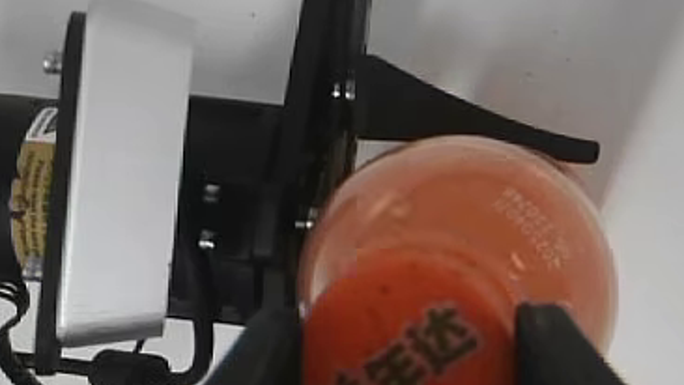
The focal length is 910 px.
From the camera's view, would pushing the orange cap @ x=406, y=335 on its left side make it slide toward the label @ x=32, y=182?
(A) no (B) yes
A
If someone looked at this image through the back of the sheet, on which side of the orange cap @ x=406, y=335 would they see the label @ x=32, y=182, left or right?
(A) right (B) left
A
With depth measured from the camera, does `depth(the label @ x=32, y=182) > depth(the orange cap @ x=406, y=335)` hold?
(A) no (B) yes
B
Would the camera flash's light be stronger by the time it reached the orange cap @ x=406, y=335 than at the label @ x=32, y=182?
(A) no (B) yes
B
